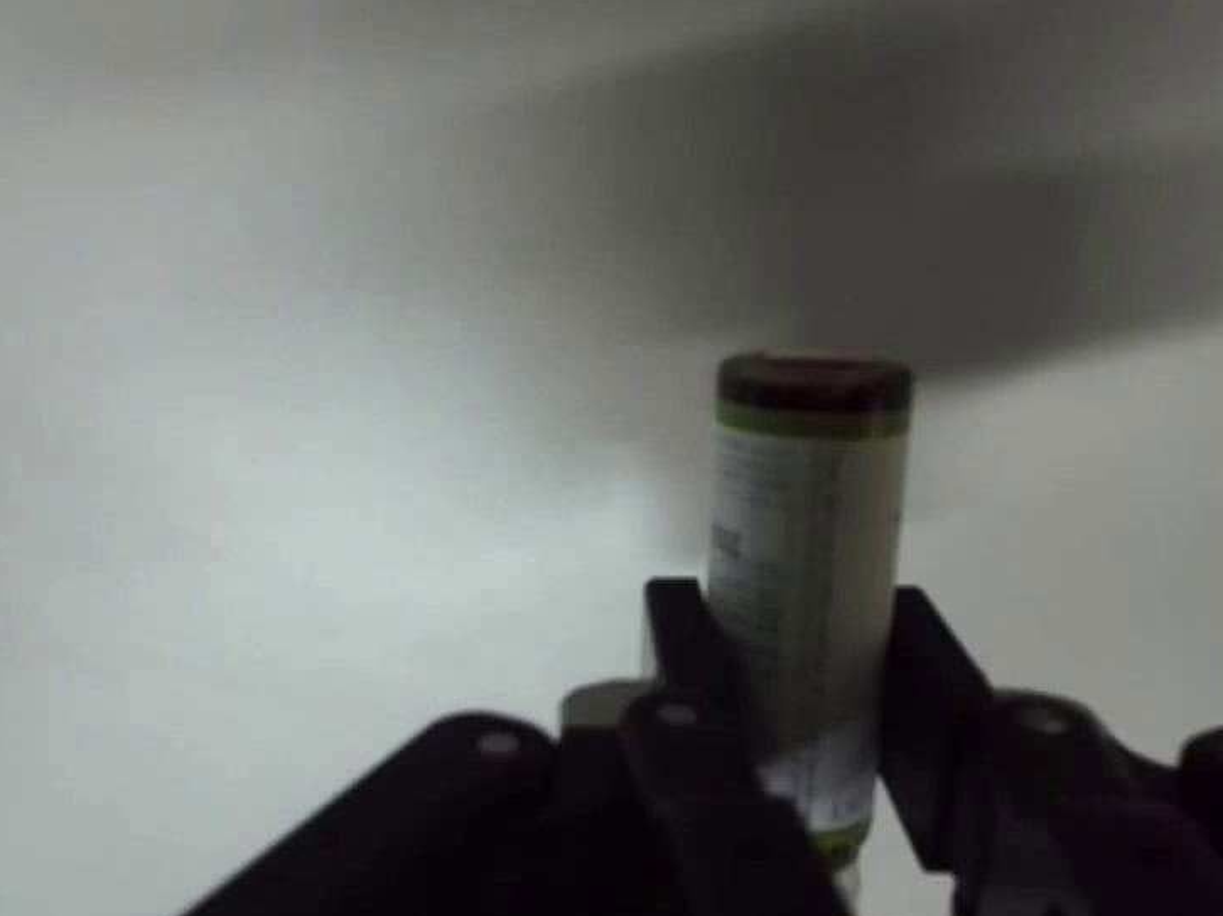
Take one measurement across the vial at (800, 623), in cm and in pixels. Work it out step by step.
Physical size: about 2.2 cm
Edges: (715, 617), (887, 631)
Size in the image = sqrt((887 - 715)^2 + (631 - 617)^2) = 173 px
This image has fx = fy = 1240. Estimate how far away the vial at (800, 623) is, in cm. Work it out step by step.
Distance = focal length * physical size / size in the image = 1240 * 2.2 / 173 = 15.8 cm
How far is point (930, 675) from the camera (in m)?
0.142
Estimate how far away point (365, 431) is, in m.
0.238
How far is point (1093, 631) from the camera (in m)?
0.248
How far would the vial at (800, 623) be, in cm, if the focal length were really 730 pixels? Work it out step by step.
Distance = focal length * physical size / size in the image = 730 * 2.2 / 173 = 9.3 cm
